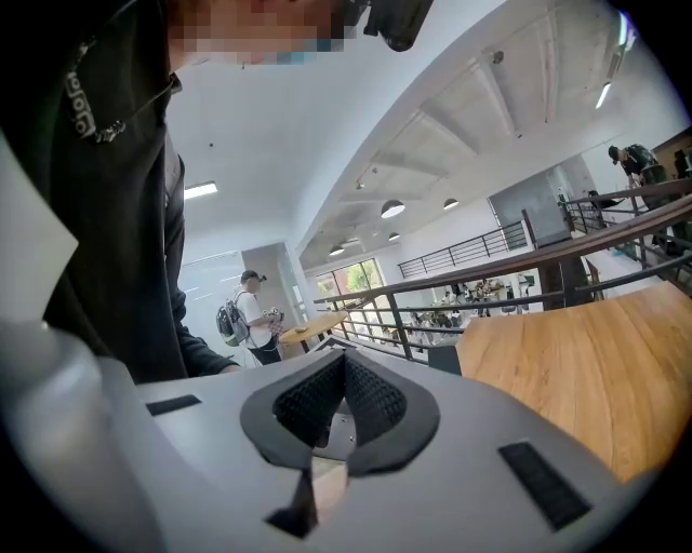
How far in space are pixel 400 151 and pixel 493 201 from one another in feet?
10.84

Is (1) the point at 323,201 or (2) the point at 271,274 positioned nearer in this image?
(1) the point at 323,201

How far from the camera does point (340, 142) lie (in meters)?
1.22

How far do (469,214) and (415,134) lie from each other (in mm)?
3265

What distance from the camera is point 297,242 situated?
111.33 inches

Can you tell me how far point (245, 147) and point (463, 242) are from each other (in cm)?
612.7

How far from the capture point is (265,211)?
2725 mm

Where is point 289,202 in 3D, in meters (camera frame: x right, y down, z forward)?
(-1.074, -1.241, 2.756)

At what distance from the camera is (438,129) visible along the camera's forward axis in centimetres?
246.2

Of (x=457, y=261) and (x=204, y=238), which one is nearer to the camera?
(x=204, y=238)

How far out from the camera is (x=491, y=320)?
595 mm

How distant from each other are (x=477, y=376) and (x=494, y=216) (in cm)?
555.2

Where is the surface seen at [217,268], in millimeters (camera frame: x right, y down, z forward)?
(-2138, -35, 2266)

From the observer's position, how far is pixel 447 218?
16.574 ft

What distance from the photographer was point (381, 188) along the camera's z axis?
164.27 inches

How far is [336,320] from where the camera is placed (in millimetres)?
1693

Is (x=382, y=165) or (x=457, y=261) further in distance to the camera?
(x=457, y=261)

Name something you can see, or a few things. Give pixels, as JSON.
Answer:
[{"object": "backpack", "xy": [247, 320]}]
